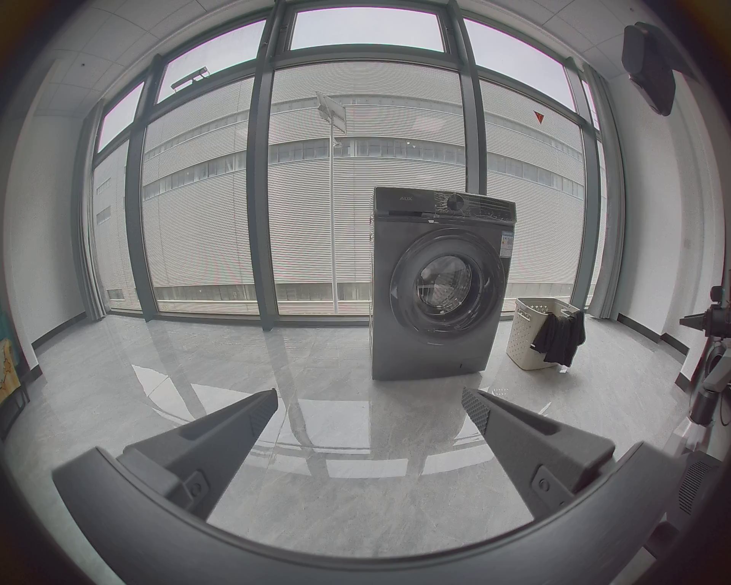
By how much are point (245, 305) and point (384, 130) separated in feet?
5.414

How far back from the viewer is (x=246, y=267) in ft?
4.455

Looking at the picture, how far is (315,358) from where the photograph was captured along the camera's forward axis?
3.498 ft

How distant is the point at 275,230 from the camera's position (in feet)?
4.217

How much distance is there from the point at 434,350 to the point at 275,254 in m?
1.205

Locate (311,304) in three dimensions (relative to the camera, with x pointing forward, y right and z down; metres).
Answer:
(1.472, -0.407, 0.090)

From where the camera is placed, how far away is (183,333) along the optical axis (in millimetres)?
1216

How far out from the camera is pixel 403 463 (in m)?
0.508

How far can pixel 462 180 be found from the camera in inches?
46.78

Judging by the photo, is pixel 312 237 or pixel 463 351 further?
pixel 312 237

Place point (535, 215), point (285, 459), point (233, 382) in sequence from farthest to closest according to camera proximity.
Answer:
point (535, 215) > point (233, 382) > point (285, 459)

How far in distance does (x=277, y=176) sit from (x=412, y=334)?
1.308 meters

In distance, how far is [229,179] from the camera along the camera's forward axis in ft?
3.780

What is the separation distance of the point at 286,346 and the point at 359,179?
46.47 inches

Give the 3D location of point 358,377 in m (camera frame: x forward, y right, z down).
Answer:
(0.918, -0.033, 0.414)

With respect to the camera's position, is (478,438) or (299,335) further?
(299,335)

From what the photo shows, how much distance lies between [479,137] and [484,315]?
1.144 metres

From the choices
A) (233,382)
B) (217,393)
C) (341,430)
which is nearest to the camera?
(341,430)

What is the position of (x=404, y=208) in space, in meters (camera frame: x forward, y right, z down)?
(0.637, 0.137, -0.289)

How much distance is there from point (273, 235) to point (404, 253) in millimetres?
1028

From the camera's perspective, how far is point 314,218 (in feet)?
4.165

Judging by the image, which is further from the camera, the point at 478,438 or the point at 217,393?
the point at 217,393

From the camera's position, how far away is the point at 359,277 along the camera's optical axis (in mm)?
1401
